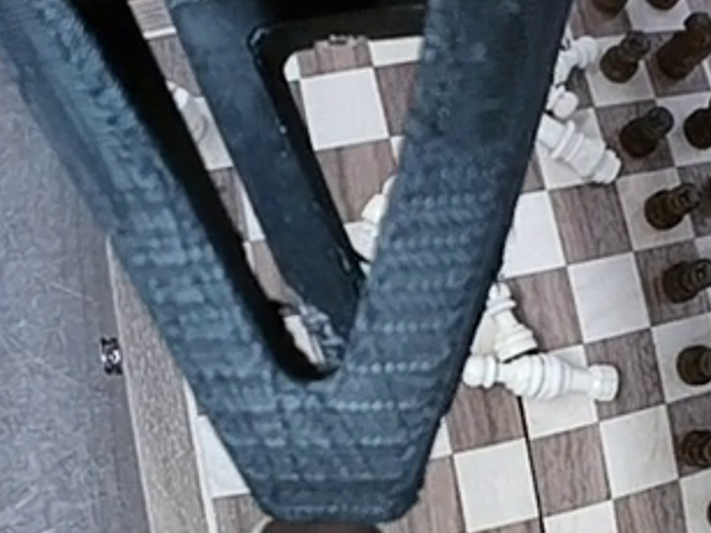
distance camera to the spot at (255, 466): 7.2 centimetres
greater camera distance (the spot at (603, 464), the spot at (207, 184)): the spot at (603, 464)
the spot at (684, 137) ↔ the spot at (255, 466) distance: 29.0 centimetres
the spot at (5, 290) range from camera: 30.8 centimetres
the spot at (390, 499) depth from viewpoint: 7.0 centimetres
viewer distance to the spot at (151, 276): 6.9 centimetres
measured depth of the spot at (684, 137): 31.1 centimetres
